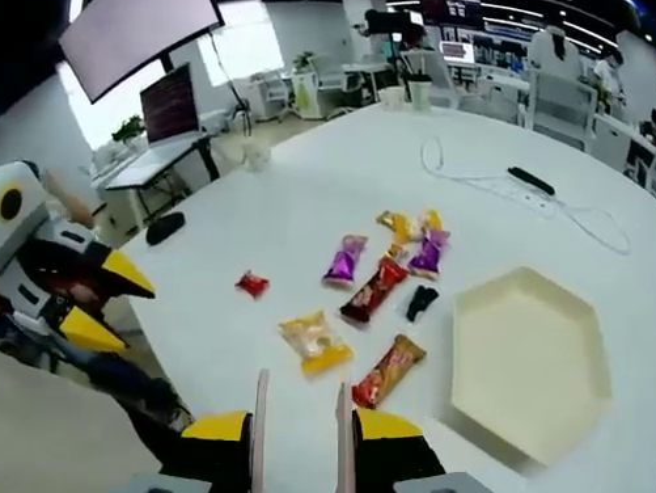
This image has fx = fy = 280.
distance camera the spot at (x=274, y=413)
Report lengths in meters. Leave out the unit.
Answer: 0.226
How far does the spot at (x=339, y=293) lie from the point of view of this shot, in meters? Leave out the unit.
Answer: 0.331
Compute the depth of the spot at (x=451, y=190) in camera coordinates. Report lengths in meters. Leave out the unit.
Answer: 0.471
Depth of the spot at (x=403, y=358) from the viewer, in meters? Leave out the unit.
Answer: 0.242
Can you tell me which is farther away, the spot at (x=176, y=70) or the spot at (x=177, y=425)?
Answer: spot at (x=177, y=425)
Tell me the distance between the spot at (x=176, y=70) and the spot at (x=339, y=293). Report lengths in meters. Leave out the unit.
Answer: 0.814
